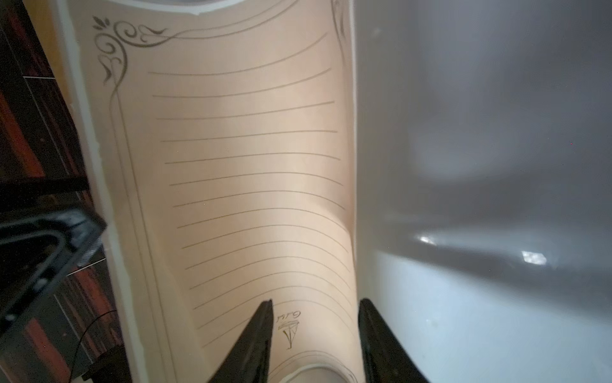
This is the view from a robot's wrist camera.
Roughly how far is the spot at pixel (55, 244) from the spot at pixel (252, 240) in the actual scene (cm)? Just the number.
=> 8.9
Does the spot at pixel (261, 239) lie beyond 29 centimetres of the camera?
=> No.
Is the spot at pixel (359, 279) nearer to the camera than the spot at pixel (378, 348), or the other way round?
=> spot at pixel (378, 348)
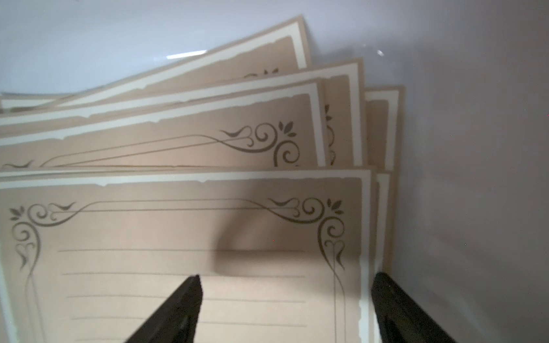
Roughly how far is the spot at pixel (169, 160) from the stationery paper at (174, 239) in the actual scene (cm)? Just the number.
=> 3.5
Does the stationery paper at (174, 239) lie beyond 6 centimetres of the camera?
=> Yes.
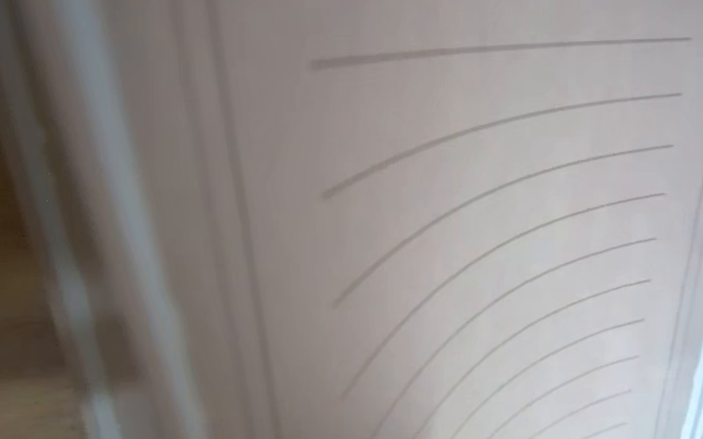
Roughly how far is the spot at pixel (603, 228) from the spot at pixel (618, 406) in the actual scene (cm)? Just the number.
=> 5.9
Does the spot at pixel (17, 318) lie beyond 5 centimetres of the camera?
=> Yes.
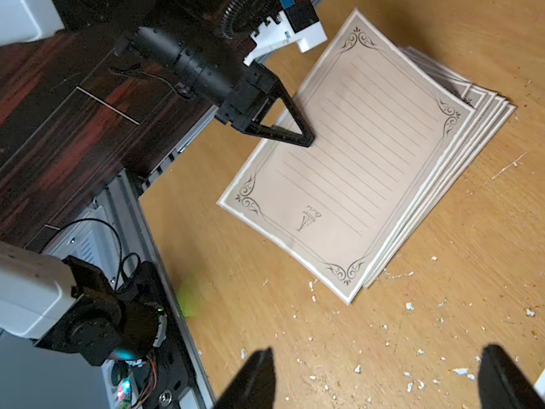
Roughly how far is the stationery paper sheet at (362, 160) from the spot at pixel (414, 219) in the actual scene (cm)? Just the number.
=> 9.8
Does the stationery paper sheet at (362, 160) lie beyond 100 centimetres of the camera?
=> No.
